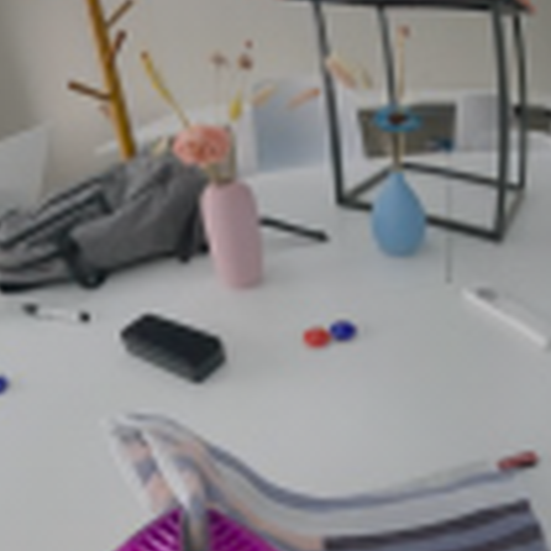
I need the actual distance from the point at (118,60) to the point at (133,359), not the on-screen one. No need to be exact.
247 centimeters
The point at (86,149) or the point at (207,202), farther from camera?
the point at (86,149)
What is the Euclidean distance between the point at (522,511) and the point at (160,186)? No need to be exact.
70 centimeters
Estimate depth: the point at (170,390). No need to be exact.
48 centimeters
